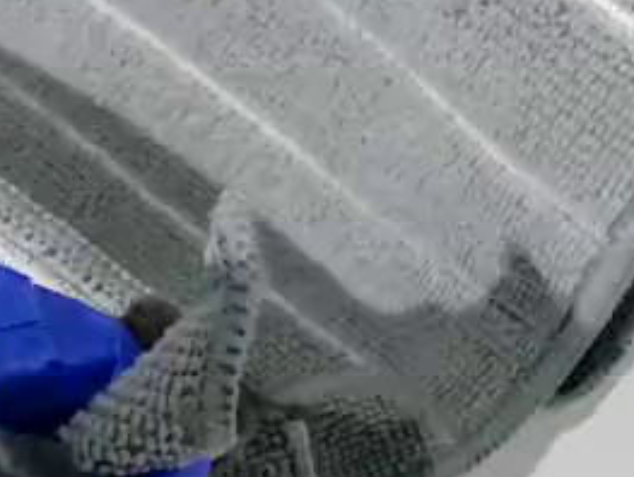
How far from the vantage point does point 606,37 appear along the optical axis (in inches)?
6.16

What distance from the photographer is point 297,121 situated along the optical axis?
17.4cm

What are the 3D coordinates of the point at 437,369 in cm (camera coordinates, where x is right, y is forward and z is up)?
(1.8, 16.5, -2.0)

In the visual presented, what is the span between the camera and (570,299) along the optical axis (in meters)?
0.157

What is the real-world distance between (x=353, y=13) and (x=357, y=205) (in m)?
0.030

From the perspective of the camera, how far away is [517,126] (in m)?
0.161

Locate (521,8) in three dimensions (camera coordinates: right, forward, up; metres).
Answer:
(0.030, 0.161, 0.033)

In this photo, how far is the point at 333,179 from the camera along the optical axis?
172mm

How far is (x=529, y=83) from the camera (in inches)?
6.31

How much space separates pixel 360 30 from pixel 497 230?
38 mm

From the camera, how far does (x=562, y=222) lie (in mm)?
158

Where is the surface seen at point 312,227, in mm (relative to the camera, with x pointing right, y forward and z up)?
(-1, 172, 2)

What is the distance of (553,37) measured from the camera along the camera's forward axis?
6.25 inches

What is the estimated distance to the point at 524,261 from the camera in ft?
0.526

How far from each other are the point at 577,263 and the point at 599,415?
1.23 inches
